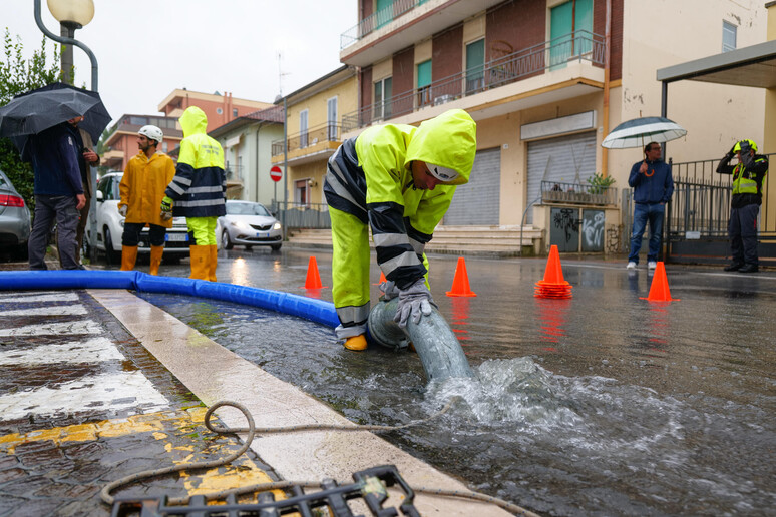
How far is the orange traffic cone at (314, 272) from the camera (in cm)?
675.4
